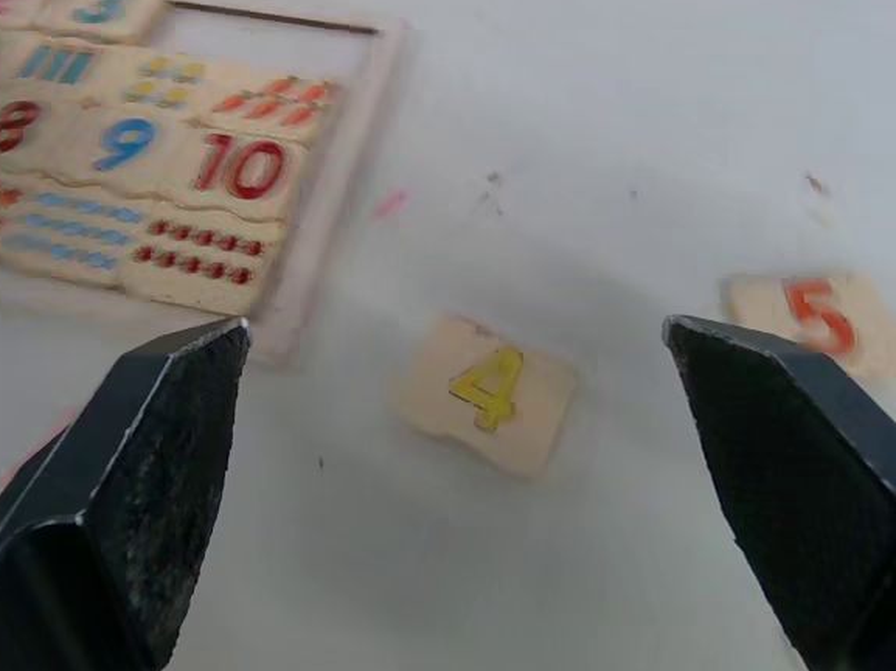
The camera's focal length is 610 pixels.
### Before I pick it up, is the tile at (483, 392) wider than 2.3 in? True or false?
False.

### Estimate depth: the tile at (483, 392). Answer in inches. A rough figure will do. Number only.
6

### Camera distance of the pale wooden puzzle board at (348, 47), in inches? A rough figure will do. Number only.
8

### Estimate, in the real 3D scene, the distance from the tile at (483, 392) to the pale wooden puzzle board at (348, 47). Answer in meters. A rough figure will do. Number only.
0.13

